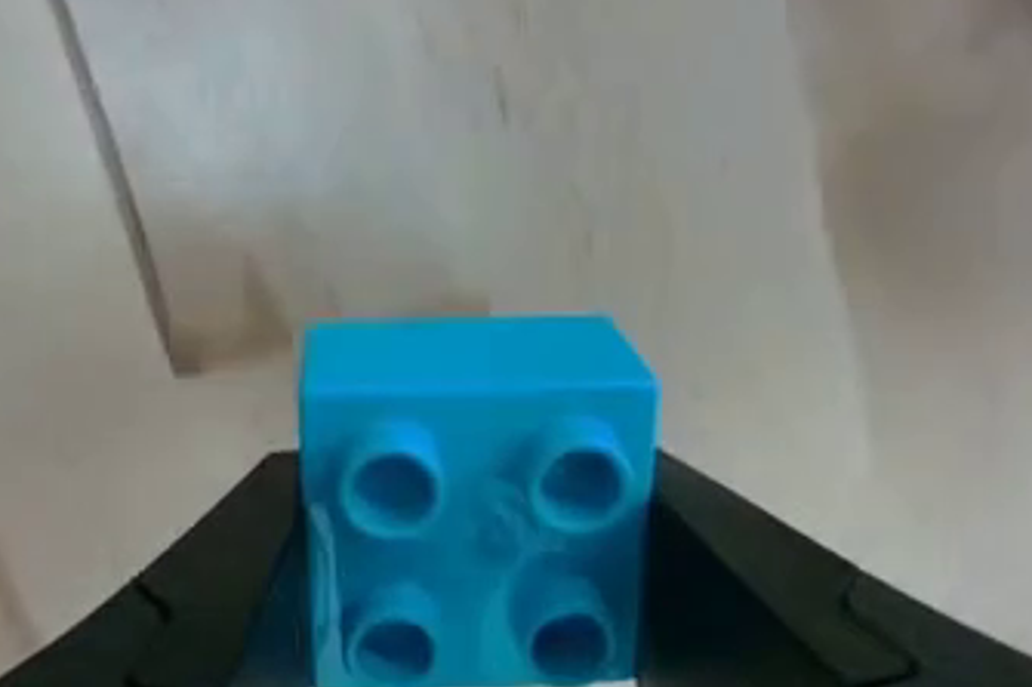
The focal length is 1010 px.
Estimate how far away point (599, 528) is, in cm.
8.8
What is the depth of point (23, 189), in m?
0.130
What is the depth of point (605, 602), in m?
0.092
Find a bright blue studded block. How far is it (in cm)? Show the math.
Position in the image: (475, 417)
Edges: (308, 508), (646, 500)
Size in the image = sqrt((646 - 308)^2 + (508 - 500)^2) = 338 px
True size: about 3.1 cm
Depth = focal length * true size / size in the image = 1010 * 3.1 / 338 = 9.3 cm
